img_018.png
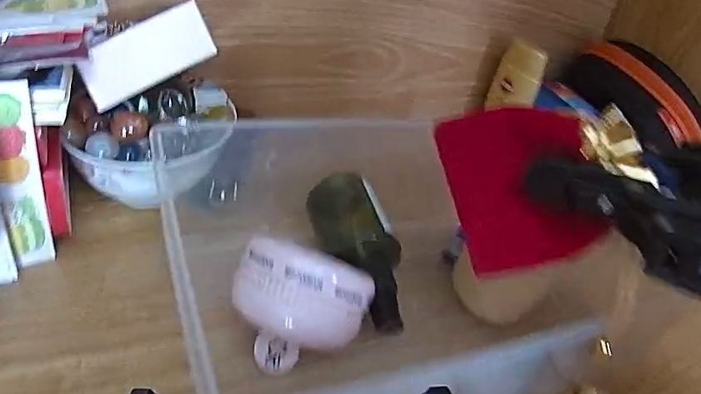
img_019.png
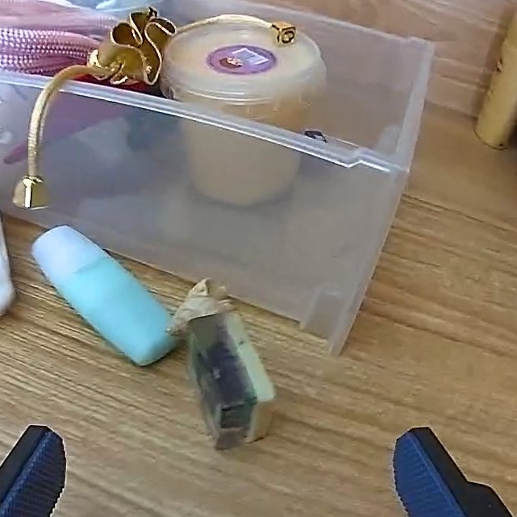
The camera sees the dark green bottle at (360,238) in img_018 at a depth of 25.8 centimetres.
